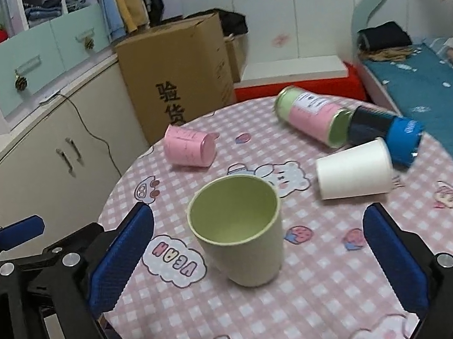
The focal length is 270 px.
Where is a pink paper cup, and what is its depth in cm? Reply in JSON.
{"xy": [189, 146], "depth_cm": 40.2}
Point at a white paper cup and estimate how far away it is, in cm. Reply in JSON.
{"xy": [355, 170], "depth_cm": 29.5}
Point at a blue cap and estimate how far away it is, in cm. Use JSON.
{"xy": [404, 140], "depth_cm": 32.2}
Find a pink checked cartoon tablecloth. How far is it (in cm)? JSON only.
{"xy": [299, 302], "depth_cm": 22.2}
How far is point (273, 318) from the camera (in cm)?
21.1
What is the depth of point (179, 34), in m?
0.999
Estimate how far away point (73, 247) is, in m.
0.118
